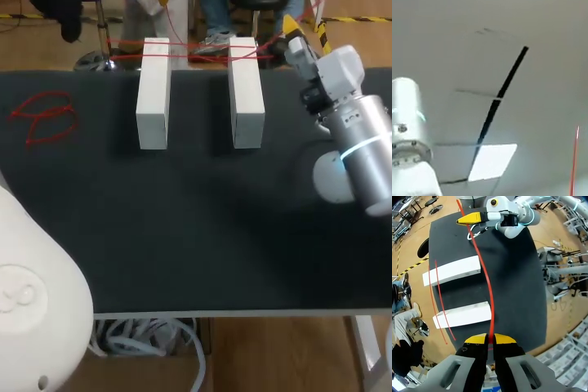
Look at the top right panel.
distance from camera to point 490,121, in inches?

93.2 inches

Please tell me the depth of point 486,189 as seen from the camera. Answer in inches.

120.0 inches

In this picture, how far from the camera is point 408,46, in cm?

151.8 centimetres

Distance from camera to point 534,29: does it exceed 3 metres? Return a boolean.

False

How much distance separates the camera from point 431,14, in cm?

147.1 centimetres

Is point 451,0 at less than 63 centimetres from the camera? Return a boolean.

False

